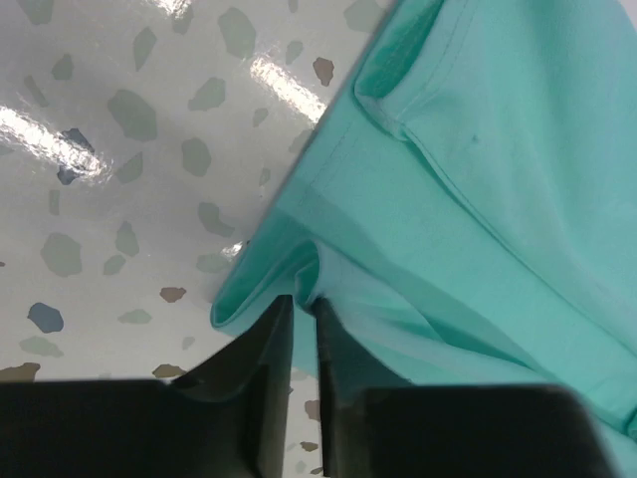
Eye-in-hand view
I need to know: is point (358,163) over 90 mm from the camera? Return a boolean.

True

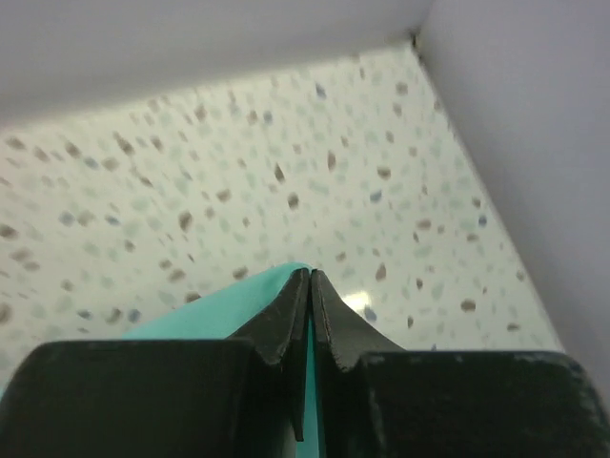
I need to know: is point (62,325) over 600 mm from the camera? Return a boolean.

False

